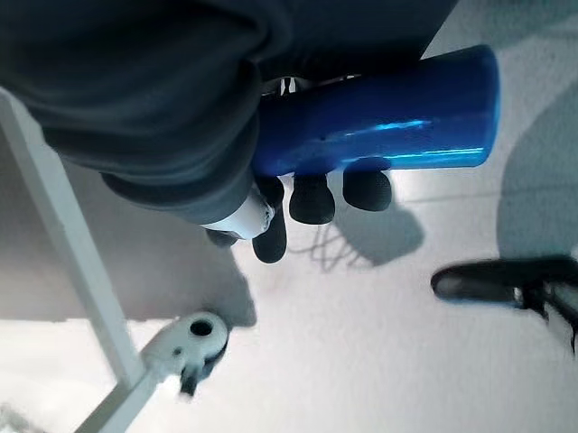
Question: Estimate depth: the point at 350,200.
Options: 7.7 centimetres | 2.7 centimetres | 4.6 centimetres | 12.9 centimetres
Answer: 12.9 centimetres

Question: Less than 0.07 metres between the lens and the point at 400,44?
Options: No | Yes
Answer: No

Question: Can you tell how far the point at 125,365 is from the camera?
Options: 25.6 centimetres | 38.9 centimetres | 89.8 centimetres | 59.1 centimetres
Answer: 38.9 centimetres

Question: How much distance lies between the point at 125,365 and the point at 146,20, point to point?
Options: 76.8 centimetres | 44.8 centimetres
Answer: 44.8 centimetres

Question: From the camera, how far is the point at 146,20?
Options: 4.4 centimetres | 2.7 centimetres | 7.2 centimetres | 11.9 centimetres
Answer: 4.4 centimetres

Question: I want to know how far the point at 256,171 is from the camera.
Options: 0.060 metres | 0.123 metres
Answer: 0.123 metres

